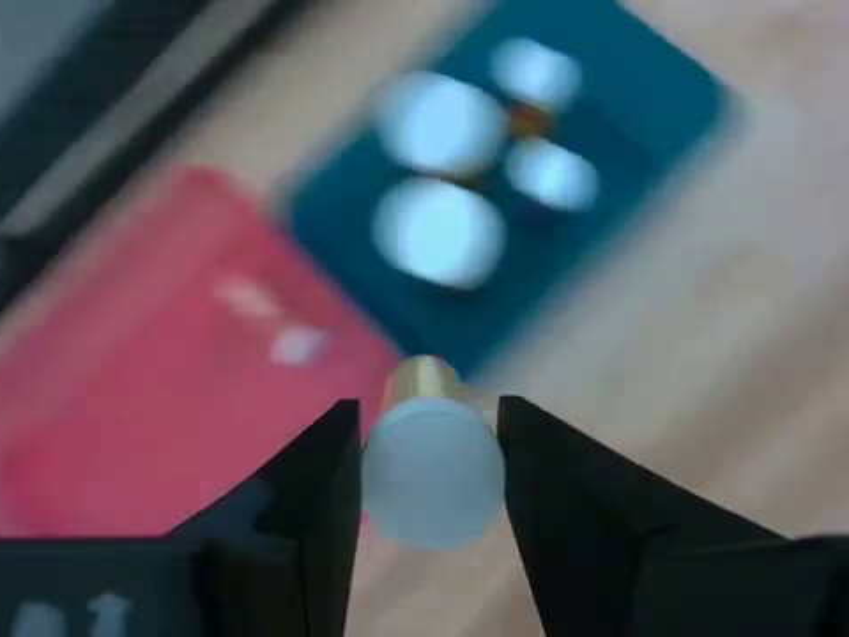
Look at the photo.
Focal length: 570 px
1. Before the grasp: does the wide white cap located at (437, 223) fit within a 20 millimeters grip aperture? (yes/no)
No
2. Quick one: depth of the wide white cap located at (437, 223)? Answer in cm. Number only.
26.0
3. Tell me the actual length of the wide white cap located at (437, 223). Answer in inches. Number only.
2.6
